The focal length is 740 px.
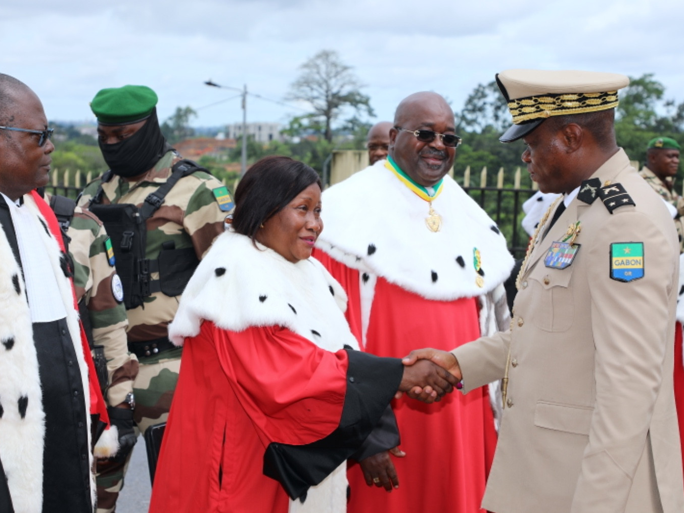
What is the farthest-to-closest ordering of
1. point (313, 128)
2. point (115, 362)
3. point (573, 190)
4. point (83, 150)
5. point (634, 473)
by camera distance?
1. point (83, 150)
2. point (313, 128)
3. point (115, 362)
4. point (573, 190)
5. point (634, 473)

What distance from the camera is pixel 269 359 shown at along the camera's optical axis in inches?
107

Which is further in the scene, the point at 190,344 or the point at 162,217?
the point at 162,217

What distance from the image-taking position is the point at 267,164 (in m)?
3.00

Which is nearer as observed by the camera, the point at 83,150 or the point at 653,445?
the point at 653,445

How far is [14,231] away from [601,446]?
2.16 metres

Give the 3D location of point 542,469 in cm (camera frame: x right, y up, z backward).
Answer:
(71, -75, -261)

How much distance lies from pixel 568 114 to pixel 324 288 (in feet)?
3.98

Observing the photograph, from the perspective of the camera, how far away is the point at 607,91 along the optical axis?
257cm

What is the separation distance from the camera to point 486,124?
71.5ft

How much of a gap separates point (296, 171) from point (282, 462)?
1136mm

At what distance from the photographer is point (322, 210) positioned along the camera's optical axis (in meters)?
4.03

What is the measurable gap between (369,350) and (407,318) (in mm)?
264

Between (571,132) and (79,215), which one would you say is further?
(79,215)

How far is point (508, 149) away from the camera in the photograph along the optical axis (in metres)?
17.1

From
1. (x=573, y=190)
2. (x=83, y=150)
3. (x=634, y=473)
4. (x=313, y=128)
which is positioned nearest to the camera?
(x=634, y=473)

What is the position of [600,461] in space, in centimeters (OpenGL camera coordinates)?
(79, -63, -227)

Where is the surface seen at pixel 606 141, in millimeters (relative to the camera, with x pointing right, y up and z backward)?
(943, 411, -2652)

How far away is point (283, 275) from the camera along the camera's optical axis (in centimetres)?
291

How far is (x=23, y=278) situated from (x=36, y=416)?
1.60 ft

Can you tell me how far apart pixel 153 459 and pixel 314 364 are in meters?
1.16

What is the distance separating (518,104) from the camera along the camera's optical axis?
2.73 metres

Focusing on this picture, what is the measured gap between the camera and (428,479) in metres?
3.83
